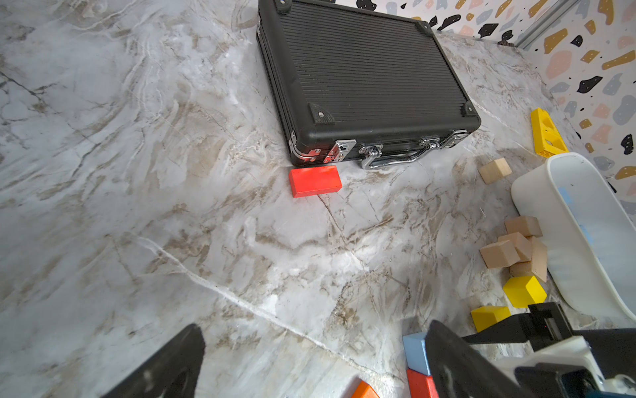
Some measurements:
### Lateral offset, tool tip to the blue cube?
106 mm to the right.

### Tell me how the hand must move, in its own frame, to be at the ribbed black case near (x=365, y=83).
64 mm to the right, then 90 mm up, then 253 mm forward.

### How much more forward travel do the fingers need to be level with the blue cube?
89 mm.

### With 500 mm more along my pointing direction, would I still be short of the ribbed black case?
No.

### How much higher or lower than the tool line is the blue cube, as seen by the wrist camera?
137 mm down.

